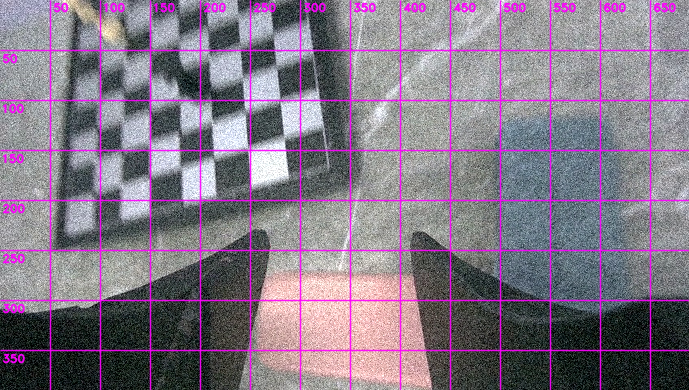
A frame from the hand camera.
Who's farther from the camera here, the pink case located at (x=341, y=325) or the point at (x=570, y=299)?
The pink case located at (x=341, y=325).
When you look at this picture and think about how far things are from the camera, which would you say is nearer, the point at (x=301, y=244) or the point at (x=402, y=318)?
The point at (x=402, y=318).
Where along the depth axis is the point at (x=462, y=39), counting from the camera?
29.6 cm.
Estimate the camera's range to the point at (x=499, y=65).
28.1 cm.
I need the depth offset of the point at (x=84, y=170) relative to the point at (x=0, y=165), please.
-7.6 cm.
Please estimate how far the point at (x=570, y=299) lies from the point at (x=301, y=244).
19.4 cm.
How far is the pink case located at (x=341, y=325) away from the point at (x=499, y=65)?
23.3 cm.
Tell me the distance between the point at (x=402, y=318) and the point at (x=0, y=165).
53.3 cm.
